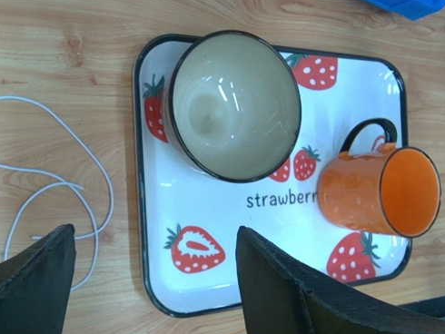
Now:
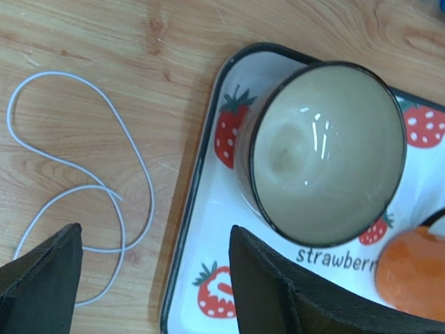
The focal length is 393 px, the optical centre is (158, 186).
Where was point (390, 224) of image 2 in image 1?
[317, 158]
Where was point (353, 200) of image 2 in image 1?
[271, 139]
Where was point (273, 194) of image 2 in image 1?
[208, 153]
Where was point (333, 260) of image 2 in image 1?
[279, 200]
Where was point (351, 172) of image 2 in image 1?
[263, 118]
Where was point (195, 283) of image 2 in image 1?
[166, 247]
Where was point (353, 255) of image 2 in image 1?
[295, 191]
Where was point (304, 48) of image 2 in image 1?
[198, 32]
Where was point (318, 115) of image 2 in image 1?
[221, 79]
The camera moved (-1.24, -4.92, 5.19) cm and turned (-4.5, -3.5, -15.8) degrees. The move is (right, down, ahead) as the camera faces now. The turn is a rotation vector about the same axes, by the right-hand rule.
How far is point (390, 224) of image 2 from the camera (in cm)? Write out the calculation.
In image 1: (317, 158)
Lens distortion: small
Without the rotation = (317, 158) rotated by (4.5, 3.5, 15.8) degrees = (352, 175)
Parallax in y = 175 - 224 = -49 px
Pixels from centre = 175 - 186 = -11 px
Depth = (focal length * move down - pixels from centre * move ahead) / parallax = (393 * (-4.92) - (-11) * 5.19) / (-49) = (-1933.56 - (-57.09)) / (-49) = -1876.47 / (-49) = 38.3 cm
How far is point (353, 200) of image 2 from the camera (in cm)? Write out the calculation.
In image 1: (271, 139)
Lens distortion: small
Without the rotation = (271, 139) rotated by (4.5, 3.5, 15.8) degrees = (312, 144)
Parallax in y = 144 - 200 = -56 px
Pixels from centre = 144 - 186 = -42 px
Depth = (focal length * move down - pixels from centre * move ahead) / parallax = (393 * (-4.92) - (-42) * 5.19) / (-56) = (-1933.56 - (-217.98)) / (-56) = -1715.58 / (-56) = 30.6 cm
